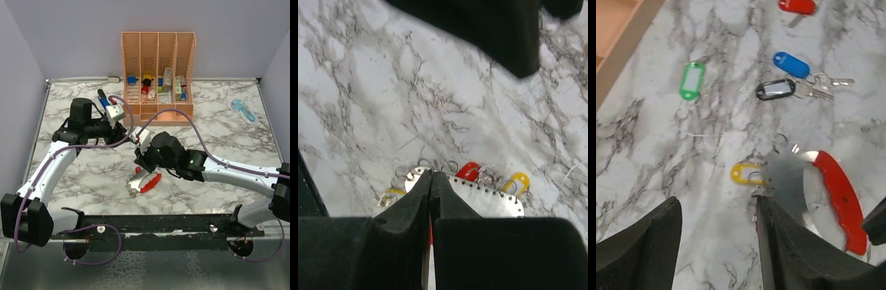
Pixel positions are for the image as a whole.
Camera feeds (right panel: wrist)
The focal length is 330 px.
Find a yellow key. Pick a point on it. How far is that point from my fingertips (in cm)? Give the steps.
Where the fingertips would meet: at (718, 203), depth: about 14.9 cm
Yellow key: at (747, 173), depth: about 36.2 cm
Ahead = object depth - fingertip depth = 36.2 - 14.9 = 21.3 cm
Right of the fingertips: about 2.1 cm
Down from the fingertips: about -0.6 cm
Total distance = sqrt(ahead^2 + right^2 + down^2) = sqrt(21.3^2 + 2.1^2 + (-0.6)^2) = 21.4 cm
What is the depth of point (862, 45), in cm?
41.8
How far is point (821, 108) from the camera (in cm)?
39.0
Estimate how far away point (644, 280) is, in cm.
8.3
